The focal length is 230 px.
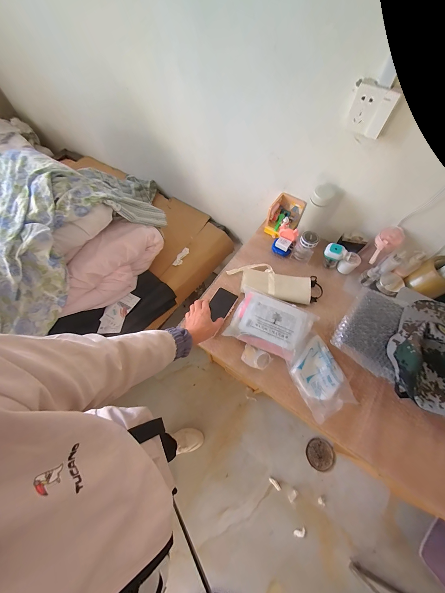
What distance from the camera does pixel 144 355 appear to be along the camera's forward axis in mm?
431

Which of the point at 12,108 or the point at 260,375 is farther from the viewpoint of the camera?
the point at 12,108

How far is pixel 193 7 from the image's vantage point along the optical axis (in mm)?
554

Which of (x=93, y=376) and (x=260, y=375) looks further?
(x=260, y=375)

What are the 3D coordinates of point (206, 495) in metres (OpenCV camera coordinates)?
(-0.080, 0.994, 1.125)

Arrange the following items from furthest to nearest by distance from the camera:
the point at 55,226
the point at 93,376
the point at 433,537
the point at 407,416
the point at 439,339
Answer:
the point at 433,537 → the point at 55,226 → the point at 407,416 → the point at 439,339 → the point at 93,376

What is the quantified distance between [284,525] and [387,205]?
4.797 feet

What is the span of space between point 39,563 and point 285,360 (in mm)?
584

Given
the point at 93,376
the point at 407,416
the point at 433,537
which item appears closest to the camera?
the point at 93,376

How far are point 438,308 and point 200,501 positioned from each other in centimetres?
130.3

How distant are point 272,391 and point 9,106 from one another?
196.3cm

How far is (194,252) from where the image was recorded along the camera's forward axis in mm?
1081

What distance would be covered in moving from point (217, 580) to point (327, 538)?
1.776ft

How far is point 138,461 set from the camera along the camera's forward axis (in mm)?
271

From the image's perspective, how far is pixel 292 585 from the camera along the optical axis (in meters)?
1.02

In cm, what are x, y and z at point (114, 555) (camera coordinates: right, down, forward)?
(-9.8, 23.5, 20.5)

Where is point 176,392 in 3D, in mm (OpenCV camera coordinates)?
(-275, 572, 1344)

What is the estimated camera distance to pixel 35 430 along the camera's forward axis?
6.82 inches

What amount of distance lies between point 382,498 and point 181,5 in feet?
6.41

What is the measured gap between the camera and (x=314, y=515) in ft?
3.64

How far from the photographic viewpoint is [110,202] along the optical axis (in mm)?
808

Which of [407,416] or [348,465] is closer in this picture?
[407,416]

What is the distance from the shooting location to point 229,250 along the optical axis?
1.18m
